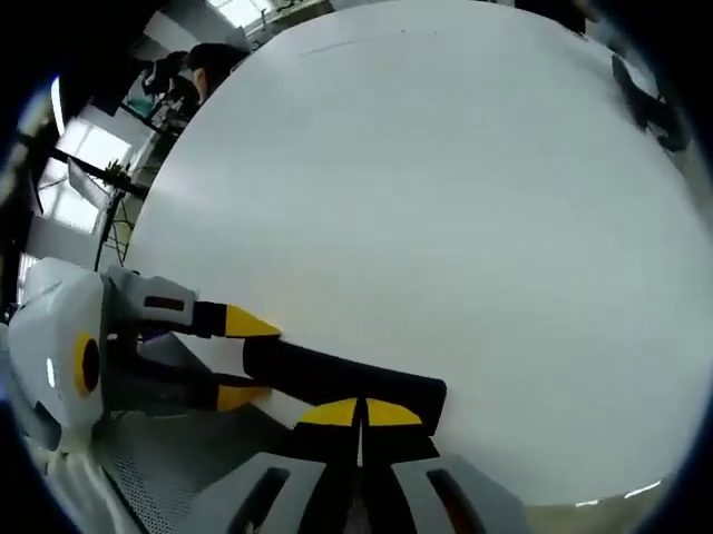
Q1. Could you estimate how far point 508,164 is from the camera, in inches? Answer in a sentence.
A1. In camera coordinates, point 508,164 has a depth of 5.4 inches.

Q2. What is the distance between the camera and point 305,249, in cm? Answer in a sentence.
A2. The camera sees point 305,249 at a depth of 18.3 centimeters.

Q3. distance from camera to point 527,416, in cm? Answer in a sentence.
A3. Along the camera's viewing axis, point 527,416 is 10.4 centimeters out.

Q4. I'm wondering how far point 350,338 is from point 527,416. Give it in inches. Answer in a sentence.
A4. Point 527,416 and point 350,338 sit about 5.3 inches from each other.

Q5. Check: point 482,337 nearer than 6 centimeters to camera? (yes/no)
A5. No

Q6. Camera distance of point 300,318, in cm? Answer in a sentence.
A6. From where the picture was taken, point 300,318 is about 17.3 centimeters away.

